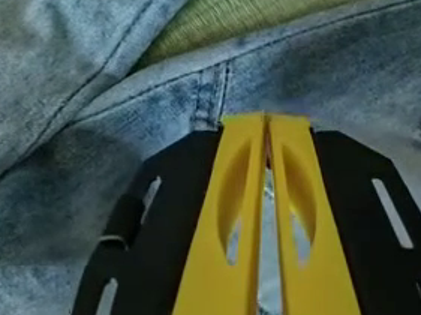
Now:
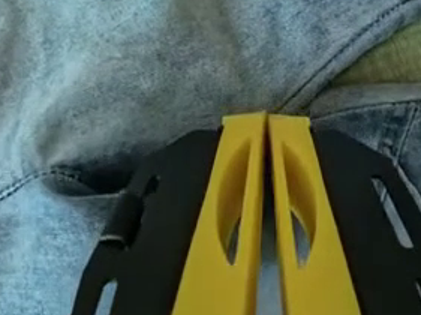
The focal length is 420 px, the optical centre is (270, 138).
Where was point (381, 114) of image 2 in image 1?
[185, 87]
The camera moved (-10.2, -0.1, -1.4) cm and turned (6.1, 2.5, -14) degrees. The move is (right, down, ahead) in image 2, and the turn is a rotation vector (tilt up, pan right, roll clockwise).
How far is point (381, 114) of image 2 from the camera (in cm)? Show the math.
Match in image 1: (185, 87)
Lens distortion: small
Without the rotation = (185, 87) rotated by (-6.1, -2.5, 14) degrees = (176, 110)
Shift in x = 176 - 381 = -205 px
Pixels from centre = 176 - 270 = -94 px
Depth = (focal length * move right - pixels from centre * move ahead) / shift = (420 * (-10.2) - (-94) * (-1.4)) / (-205) = (-4284 - 131.6) / (-205) = -4415.6 / (-205) = 21.5 cm
